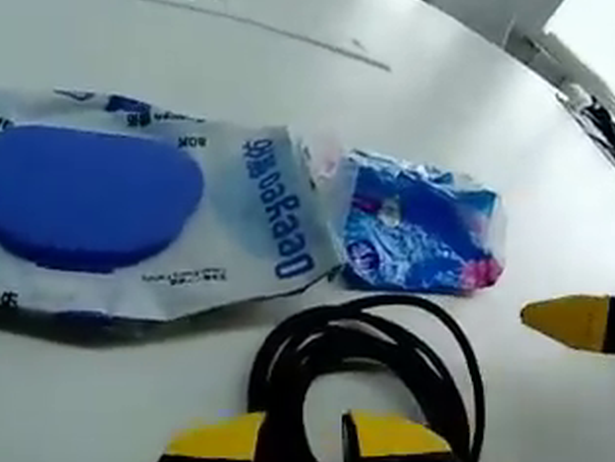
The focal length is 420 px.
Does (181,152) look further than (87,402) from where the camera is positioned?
Yes

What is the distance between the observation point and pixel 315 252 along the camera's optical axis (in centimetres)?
17.3

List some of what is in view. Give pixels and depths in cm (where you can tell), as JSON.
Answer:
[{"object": "smooth matt white table", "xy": [494, 138], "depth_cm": 46.7}, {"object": "matt black rubbery cable", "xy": [366, 394]}, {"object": "wipes pack", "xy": [71, 201], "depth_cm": 14.9}]

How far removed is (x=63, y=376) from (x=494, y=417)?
20.6 cm

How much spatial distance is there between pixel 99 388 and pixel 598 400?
1.096ft

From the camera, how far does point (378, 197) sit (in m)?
0.235

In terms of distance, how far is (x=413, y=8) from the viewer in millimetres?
797

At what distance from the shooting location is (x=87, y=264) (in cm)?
14.0

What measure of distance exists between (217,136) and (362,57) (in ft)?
0.892

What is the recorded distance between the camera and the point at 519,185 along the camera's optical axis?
0.410 meters

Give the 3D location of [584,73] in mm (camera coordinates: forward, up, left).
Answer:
(2026, 984, -1727)

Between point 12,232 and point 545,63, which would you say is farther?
point 545,63

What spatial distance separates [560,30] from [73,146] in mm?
2999

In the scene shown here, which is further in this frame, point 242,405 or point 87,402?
point 242,405

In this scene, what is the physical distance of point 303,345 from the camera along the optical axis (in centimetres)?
16.4

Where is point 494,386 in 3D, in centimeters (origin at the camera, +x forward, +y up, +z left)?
(20.7, -8.8, -10.6)

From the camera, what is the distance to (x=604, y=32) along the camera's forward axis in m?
1.888

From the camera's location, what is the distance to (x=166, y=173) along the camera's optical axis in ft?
0.595
